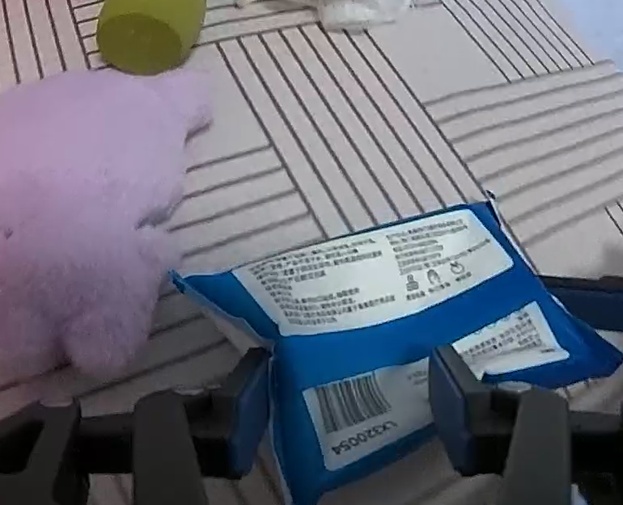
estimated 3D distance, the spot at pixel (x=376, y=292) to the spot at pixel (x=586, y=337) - 7.3 cm
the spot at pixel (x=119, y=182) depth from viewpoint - 17.3 cm
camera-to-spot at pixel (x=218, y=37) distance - 25.0 cm
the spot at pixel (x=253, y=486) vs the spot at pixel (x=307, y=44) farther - The spot at pixel (x=307, y=44)
